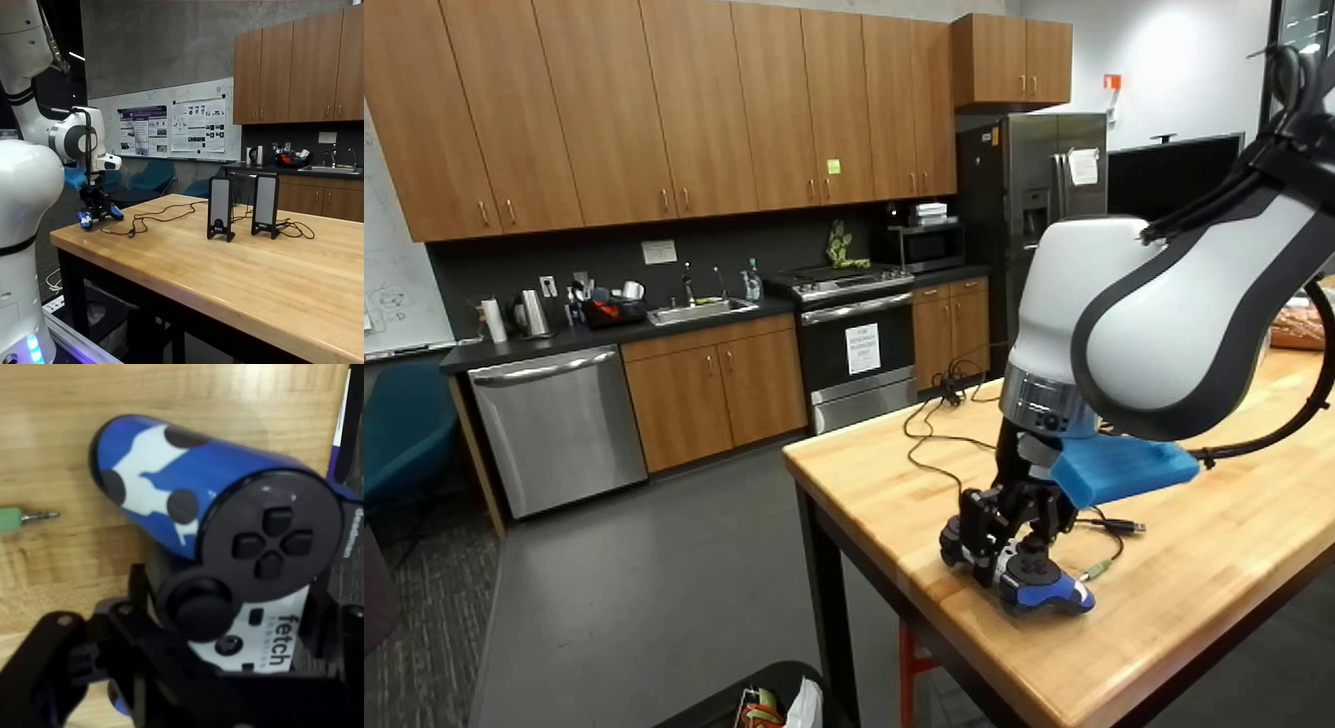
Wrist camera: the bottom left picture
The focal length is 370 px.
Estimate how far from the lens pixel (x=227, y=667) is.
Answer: 15.0 centimeters
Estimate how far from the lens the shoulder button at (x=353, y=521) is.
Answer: 12.7 centimeters
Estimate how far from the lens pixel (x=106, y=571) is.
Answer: 17.4 centimeters
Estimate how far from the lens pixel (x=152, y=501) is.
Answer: 11.9 centimeters
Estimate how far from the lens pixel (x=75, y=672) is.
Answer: 10.9 centimeters
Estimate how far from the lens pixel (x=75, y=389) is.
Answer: 13.7 centimeters
